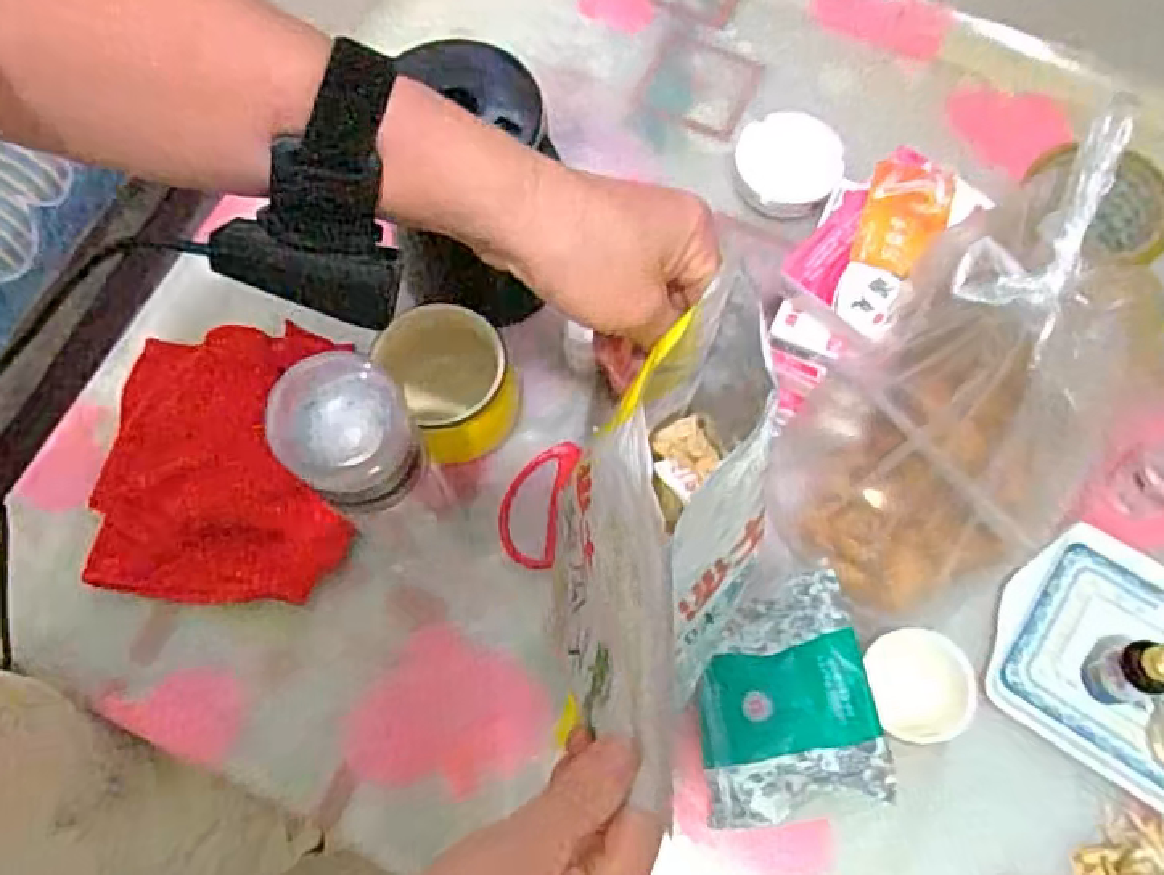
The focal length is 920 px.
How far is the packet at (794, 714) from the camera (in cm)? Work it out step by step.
Endpoints: (751, 598), (794, 817)
True span: about 12.8 cm
Span in the image = sqrt((794 - 751)^2 + (817 - 598)^2) = 223 px
Distance from the camera = focal length * true span / span in the image = 920 * 12.8 / 223 = 52.8 cm
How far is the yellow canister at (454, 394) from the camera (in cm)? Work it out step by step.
Endpoints: (411, 308), (495, 451)
True span: about 11.5 cm
Span in the image = sqrt((495 - 411)^2 + (451 - 308)^2) = 166 px
Distance from the camera = focal length * true span / span in the image = 920 * 11.5 / 166 = 63.7 cm
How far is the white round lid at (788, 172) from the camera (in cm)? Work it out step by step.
Endpoints: (732, 165), (844, 165)
True span: about 8.9 cm
Span in the image = 844 - 732 = 112 px
Distance from the camera = focal length * true span / span in the image = 920 * 8.9 / 112 = 73.1 cm
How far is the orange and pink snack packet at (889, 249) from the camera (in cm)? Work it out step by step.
Endpoints: (941, 164), (788, 341)
True span: about 15.3 cm
Span in the image = sqrt((941 - 788)^2 + (341 - 164)^2) = 234 px
Distance from the camera = focal length * true span / span in the image = 920 * 15.3 / 234 = 60.2 cm
